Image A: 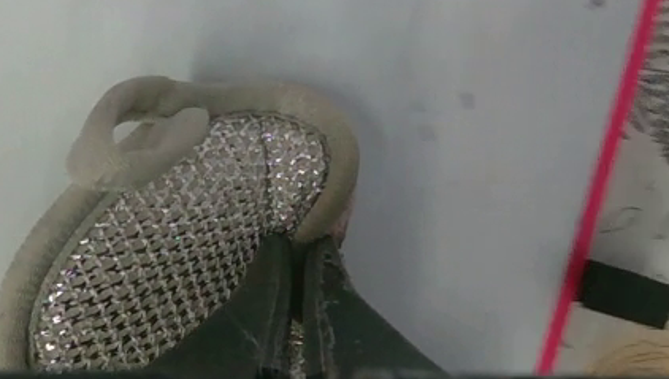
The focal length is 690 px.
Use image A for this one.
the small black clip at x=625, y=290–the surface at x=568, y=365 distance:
3.5 centimeters
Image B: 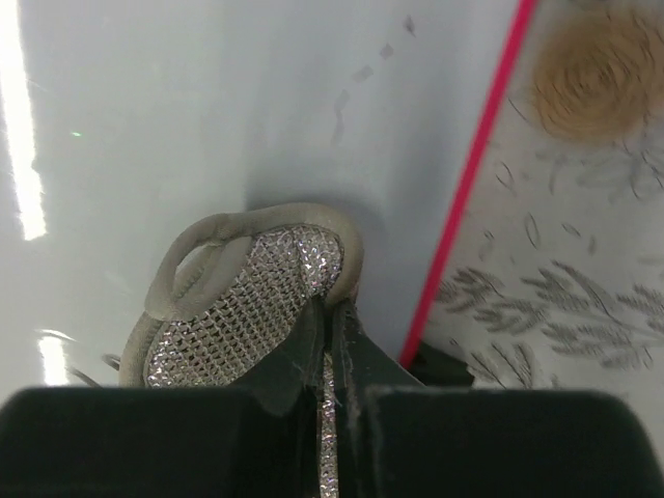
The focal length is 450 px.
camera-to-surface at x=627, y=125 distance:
15.5 centimeters
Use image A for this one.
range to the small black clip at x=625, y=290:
20.0 centimeters
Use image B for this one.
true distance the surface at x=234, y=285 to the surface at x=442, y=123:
10.4 centimeters
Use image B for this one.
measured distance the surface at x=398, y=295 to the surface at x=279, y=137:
8.8 centimeters
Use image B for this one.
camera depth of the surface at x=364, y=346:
10.2 centimeters
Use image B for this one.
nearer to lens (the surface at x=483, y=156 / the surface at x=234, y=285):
the surface at x=234, y=285
